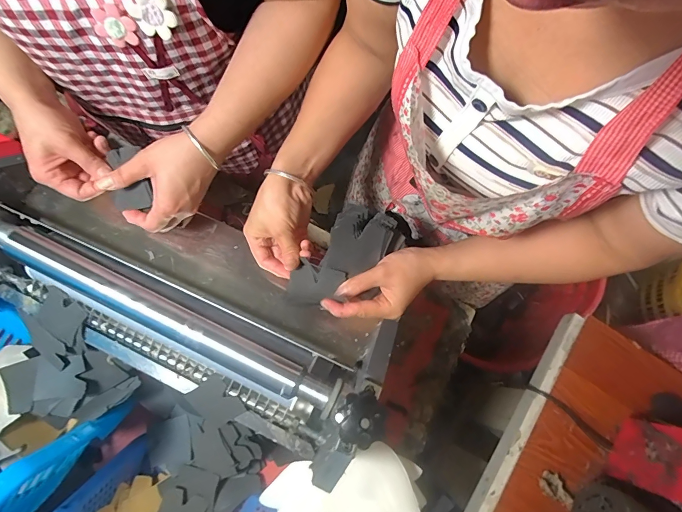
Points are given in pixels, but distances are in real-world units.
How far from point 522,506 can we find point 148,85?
0.805 meters

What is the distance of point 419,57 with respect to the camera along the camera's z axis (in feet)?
0.941

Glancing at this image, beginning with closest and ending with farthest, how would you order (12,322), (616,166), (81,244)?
(616,166) < (81,244) < (12,322)

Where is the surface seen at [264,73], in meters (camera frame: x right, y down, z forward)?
(-0.083, -0.198, 0.408)

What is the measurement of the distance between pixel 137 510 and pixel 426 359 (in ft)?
1.582

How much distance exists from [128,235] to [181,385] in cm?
20.9

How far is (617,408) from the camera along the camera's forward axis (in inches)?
25.14

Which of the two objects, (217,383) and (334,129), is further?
(217,383)

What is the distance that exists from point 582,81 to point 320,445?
450mm

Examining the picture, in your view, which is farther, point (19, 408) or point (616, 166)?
point (19, 408)

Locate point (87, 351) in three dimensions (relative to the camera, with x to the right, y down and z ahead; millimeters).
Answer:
(-361, 136, 534)

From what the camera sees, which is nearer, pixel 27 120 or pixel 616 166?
pixel 616 166

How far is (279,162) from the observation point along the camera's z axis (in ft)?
1.373

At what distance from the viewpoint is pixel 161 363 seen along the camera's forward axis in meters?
0.488

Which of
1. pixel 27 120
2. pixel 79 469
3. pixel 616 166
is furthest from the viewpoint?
pixel 79 469

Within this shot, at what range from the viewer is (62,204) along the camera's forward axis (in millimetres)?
511

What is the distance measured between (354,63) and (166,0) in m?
0.191

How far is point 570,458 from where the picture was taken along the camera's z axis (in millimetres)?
619

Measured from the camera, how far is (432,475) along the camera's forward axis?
1.058 meters

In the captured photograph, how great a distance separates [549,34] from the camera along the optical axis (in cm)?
23.3

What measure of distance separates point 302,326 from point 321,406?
0.331 feet

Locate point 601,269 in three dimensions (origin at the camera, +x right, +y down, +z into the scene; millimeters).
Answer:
(273, 14, 394)

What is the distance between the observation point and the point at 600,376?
66.3 centimetres
